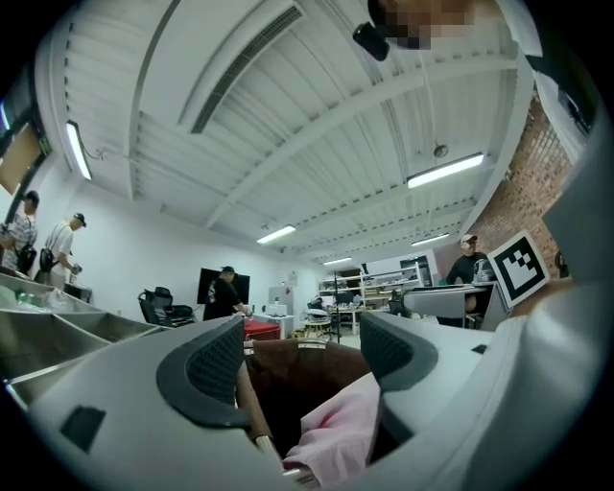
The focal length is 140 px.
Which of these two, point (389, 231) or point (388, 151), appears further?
point (389, 231)

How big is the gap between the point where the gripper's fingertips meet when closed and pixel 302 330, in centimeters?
503.8

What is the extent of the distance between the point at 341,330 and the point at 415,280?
2977 millimetres

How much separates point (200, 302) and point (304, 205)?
2.874 m

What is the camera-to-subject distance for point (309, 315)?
9.322 ft

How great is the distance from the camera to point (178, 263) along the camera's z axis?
8.236ft

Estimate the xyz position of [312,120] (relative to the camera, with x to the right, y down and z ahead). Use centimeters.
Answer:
(8.7, -135.3, 131.8)

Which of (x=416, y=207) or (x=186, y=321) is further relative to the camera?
(x=416, y=207)

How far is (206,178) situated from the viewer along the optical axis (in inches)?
78.99

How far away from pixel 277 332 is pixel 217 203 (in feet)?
8.856

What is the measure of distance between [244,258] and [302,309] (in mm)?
2893

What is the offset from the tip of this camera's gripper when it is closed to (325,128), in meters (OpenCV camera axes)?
(0.210, -1.217, 1.140)

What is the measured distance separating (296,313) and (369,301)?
8.698 ft

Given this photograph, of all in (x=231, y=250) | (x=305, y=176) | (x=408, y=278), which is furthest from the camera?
(x=408, y=278)

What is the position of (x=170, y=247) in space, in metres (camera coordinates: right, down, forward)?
(-2.869, 0.129, 2.422)

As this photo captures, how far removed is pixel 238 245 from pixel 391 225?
430.7 centimetres

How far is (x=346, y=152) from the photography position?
5.663ft

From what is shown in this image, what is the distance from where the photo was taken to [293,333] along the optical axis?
3941mm

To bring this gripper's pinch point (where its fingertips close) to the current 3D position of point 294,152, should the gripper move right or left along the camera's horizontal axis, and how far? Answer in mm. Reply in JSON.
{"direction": "left", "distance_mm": 130}

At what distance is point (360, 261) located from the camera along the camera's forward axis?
5643 millimetres

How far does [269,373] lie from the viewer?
1.176 feet

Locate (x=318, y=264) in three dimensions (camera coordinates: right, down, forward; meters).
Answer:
(0.663, 1.022, 6.508)

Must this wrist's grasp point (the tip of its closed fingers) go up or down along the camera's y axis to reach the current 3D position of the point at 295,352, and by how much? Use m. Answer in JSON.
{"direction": "down", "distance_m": 0.322}

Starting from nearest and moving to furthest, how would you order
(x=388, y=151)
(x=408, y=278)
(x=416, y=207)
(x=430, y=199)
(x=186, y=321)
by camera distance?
1. (x=186, y=321)
2. (x=388, y=151)
3. (x=430, y=199)
4. (x=416, y=207)
5. (x=408, y=278)

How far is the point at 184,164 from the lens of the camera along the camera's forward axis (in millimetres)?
1648

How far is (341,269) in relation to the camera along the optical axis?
243.84 inches

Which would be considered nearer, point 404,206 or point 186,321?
point 186,321
